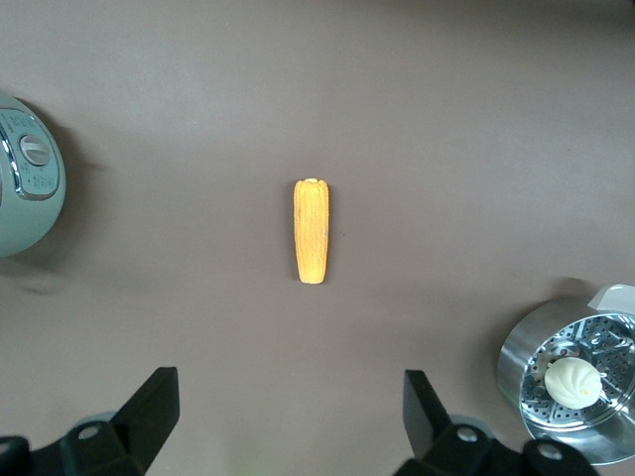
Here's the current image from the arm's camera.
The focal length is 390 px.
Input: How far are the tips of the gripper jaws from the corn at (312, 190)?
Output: 402 mm.
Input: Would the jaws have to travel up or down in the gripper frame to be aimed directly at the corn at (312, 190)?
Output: Up.
